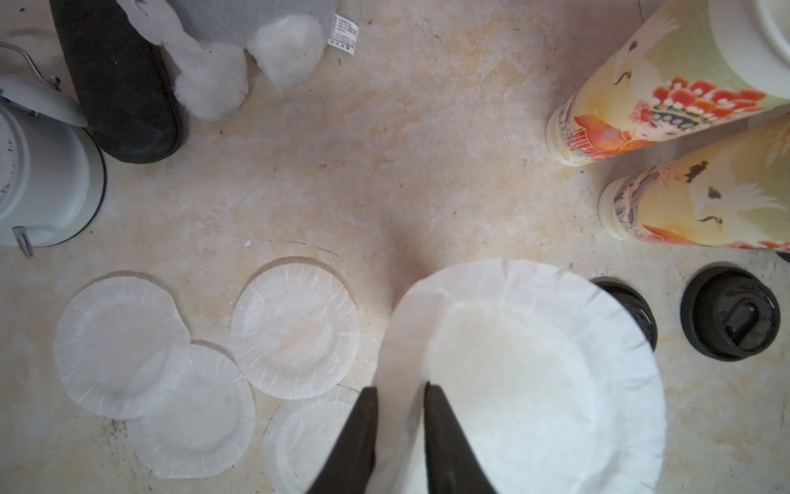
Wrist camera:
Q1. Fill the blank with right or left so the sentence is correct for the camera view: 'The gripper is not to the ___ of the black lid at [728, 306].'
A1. right

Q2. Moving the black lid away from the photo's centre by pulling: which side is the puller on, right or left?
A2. right

